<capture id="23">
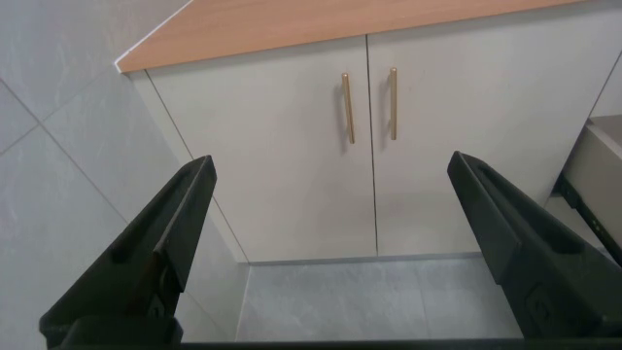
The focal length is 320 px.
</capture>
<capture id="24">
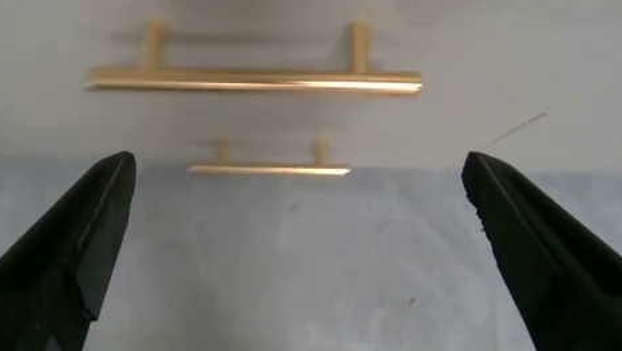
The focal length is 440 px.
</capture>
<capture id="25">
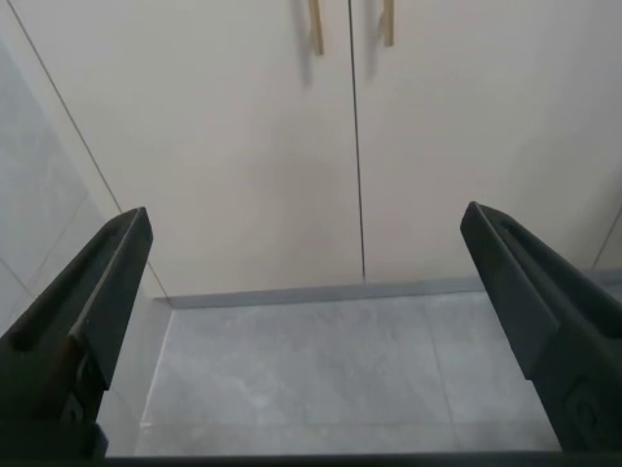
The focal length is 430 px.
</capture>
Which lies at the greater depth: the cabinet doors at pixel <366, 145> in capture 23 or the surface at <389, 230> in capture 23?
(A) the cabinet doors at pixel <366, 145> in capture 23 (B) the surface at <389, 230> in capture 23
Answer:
B
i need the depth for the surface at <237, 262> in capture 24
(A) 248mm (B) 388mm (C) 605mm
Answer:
C
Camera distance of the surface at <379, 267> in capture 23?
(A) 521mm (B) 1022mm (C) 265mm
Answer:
B
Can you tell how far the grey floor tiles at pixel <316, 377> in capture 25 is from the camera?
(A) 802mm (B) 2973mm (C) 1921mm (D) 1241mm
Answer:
A
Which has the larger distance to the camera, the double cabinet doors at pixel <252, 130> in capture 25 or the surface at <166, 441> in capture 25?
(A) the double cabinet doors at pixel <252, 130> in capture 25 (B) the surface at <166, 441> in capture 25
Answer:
B
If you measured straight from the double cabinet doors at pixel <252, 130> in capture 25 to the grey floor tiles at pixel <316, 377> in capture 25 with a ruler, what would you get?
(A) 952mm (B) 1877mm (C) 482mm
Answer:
C
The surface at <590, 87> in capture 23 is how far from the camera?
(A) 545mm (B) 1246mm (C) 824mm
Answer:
A
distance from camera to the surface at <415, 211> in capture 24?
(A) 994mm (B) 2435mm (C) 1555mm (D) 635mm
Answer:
D
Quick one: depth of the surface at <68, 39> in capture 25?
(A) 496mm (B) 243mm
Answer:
A
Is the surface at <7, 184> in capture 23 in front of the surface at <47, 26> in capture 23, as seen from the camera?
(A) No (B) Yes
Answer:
B
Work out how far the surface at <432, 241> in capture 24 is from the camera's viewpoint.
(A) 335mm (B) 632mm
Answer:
B
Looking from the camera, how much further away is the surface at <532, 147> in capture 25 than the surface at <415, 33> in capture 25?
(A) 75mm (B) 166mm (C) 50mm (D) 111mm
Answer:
D
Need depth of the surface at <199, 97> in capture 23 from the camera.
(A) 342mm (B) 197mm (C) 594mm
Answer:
C
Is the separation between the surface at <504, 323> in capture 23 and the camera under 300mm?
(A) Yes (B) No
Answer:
B
